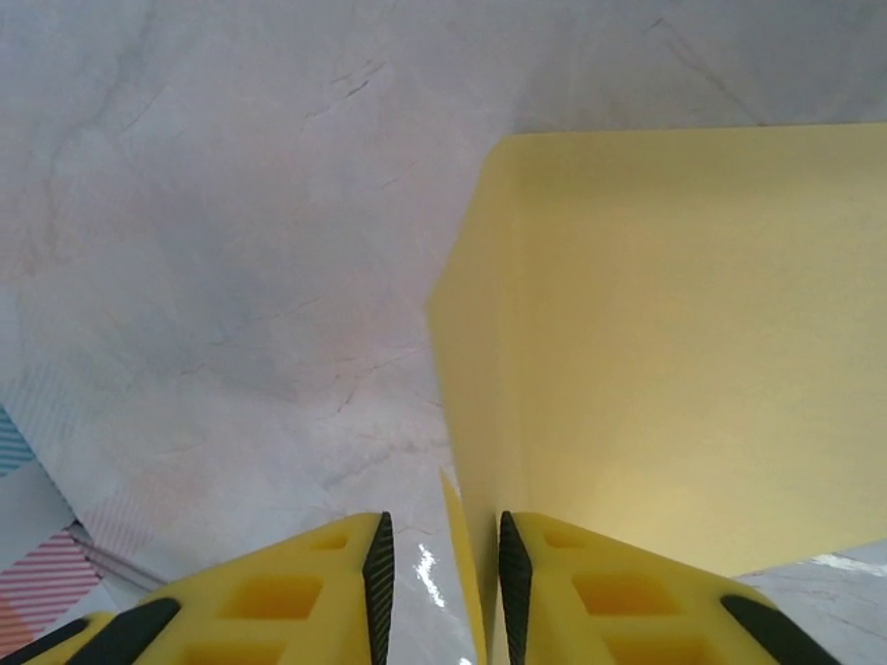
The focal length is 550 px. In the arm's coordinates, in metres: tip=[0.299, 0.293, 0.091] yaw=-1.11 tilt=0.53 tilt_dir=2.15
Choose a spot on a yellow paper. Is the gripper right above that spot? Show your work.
Yellow paper: at (657, 308)
Spot straight below the gripper: (587, 334)
Offset right in the picture ≈ 0.017 m
Offset up in the picture ≈ 0.013 m
Picture right, in the arm's axes = (cos(yaw), sin(yaw)) = (cos(-1.11), sin(-1.11)) = (0.445, -0.896)
Picture up, in the arm's axes = (-sin(yaw), cos(yaw)) = (0.896, 0.445)
Move = offset right × picture right + offset up × picture up = 0.017 × (0.445, -0.896) + 0.013 × (0.896, 0.445) = (0.019, -0.009) m
Target = tip + move = (0.299, 0.293) + (0.019, -0.009) = (0.318, 0.284) m
Length of the move = √(0.019² + (-0.009)²) = 0.021 m
Lined up (within 0.02 m)? 0.021 ≥ 0.02, so no
